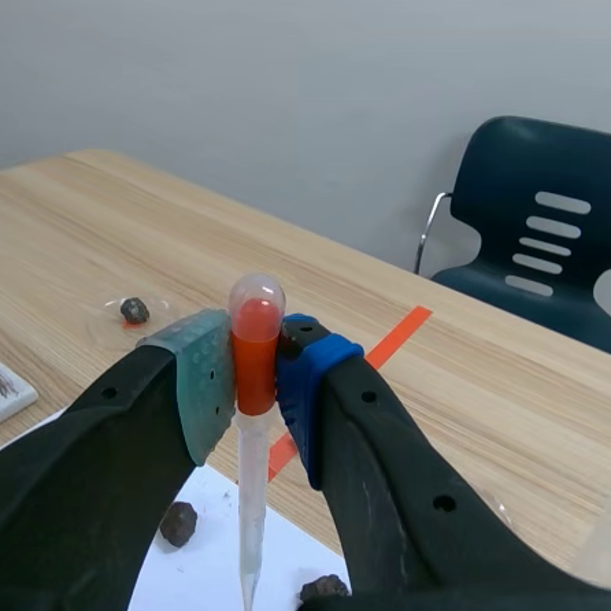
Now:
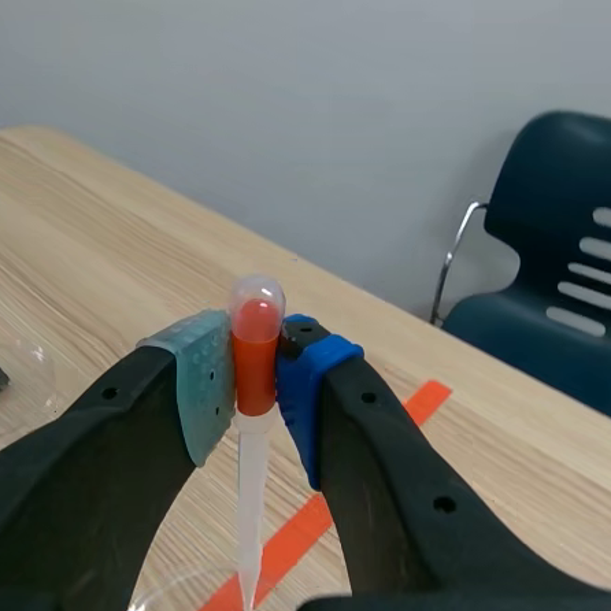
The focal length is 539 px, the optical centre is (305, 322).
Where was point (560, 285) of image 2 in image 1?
[515, 257]
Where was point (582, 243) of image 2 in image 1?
[529, 221]
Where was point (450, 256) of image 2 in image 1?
[424, 237]
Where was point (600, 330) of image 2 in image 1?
[549, 291]
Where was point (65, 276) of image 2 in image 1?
[159, 253]
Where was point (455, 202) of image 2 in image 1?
[426, 189]
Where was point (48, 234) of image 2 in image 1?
[137, 227]
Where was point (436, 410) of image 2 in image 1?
[423, 323]
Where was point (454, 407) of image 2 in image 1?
[437, 322]
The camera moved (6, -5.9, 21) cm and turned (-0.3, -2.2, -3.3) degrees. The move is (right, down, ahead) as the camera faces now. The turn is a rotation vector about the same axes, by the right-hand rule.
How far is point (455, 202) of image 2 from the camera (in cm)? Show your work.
Match in image 1: (426, 189)
Lens distortion: small
With the camera's turn undone = (426, 189) rotated by (0.3, 2.2, 3.3) degrees = (456, 193)
Parallax in y = 193 - 202 = -9 px, too small to triangulate
Estimated depth ≈ 101.5 cm
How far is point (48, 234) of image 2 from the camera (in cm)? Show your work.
Match in image 1: (137, 227)
Lens distortion: small
With the camera's turn undone = (137, 227) rotated by (0.3, 2.2, 3.3) degrees = (165, 216)
Parallax in x = 165 - 48 = 117 px
Pixels from centre = 165 - 305 = -140 px
Depth = (focal length * move right - pixels from centre * move ahead) / parallax = (539 * 6 - (-140) * 21) / 117 = (3234 - (-2940)) / 117 = 6174 / 117 = 52.8 cm
